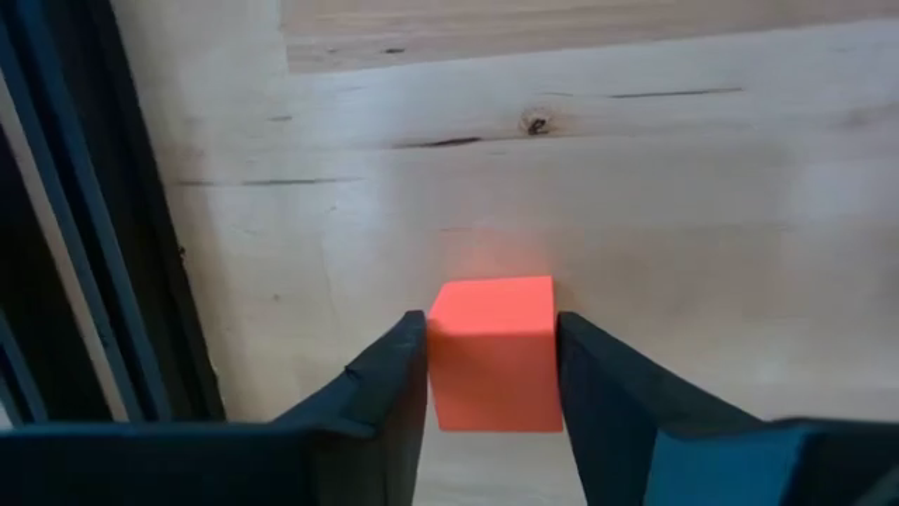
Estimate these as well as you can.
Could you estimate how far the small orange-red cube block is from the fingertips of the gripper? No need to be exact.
1 centimeter
